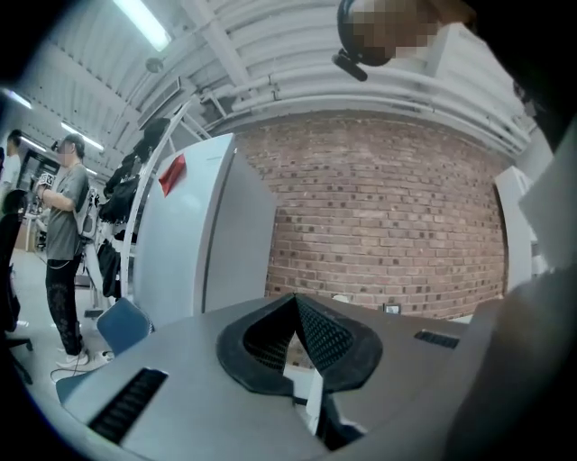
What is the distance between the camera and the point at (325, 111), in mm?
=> 1051mm
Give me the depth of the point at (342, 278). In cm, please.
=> 74.7cm
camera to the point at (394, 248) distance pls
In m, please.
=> 0.701m
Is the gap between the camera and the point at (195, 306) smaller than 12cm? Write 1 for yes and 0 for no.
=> 0
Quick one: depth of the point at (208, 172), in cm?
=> 36.3cm
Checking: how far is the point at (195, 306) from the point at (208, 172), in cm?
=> 39.1cm
